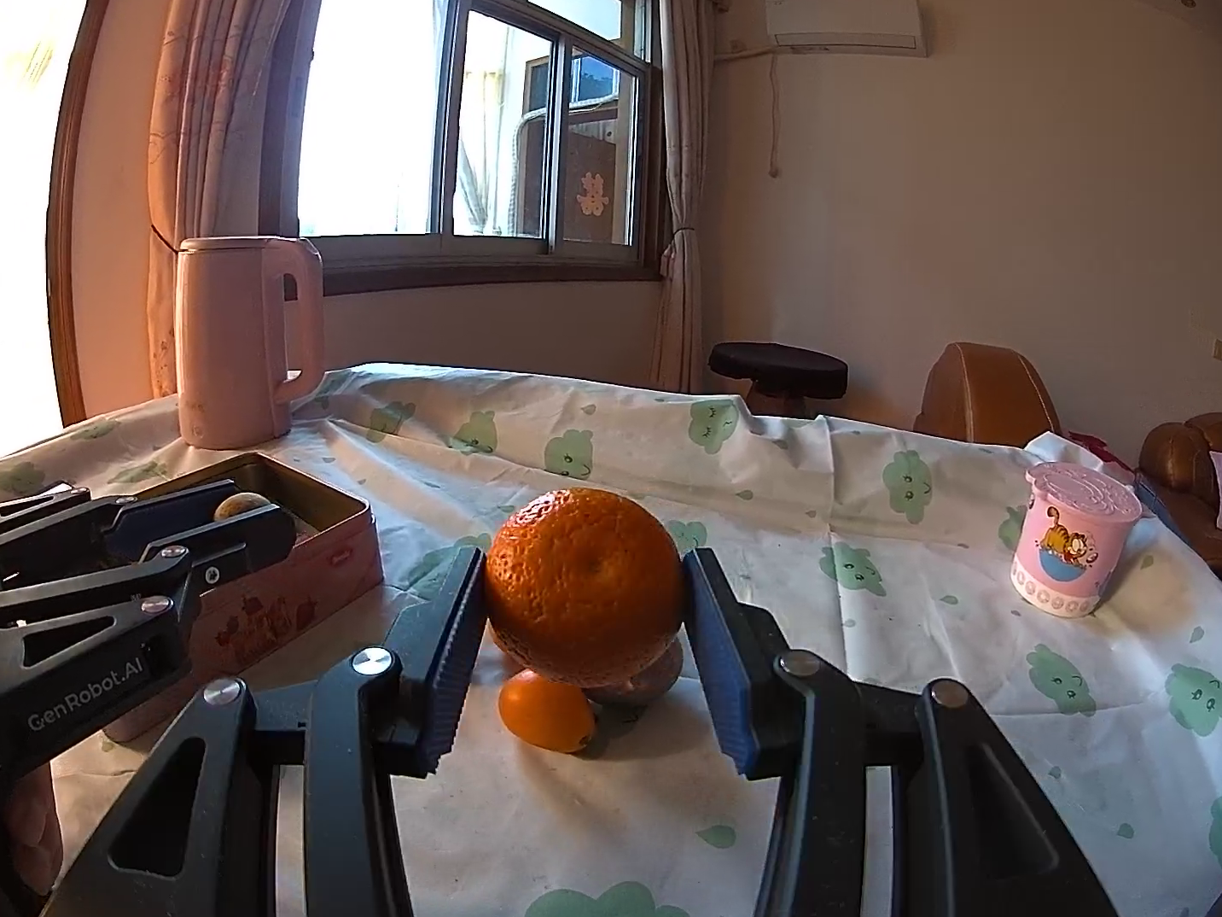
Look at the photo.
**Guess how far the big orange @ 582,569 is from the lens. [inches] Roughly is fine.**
4 inches

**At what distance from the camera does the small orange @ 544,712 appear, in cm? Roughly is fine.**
18 centimetres

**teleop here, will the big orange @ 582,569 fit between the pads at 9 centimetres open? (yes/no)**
yes

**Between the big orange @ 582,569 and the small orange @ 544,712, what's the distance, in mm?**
109 millimetres

